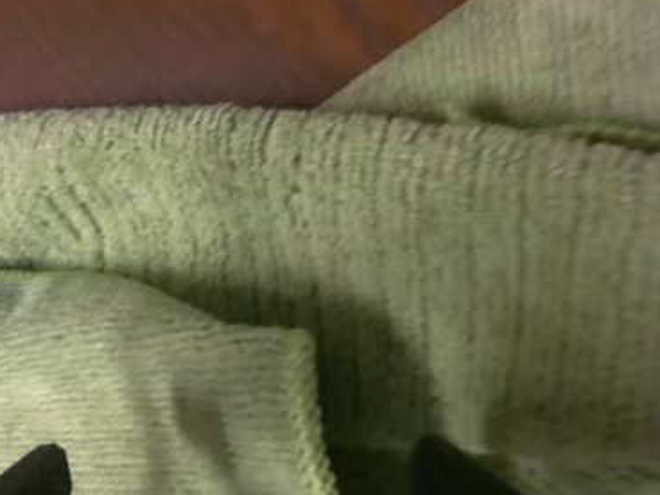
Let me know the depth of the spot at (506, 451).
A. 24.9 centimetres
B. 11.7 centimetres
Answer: B. 11.7 centimetres
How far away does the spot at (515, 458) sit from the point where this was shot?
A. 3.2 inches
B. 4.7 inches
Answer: B. 4.7 inches
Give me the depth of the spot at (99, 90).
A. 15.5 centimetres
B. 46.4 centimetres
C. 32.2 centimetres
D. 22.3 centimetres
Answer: A. 15.5 centimetres
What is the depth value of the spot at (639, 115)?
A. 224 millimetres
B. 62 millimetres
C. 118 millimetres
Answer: C. 118 millimetres
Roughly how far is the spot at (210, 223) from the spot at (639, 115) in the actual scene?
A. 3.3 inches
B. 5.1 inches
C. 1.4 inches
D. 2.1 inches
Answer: A. 3.3 inches
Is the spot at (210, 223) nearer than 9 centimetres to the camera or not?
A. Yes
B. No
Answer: B. No
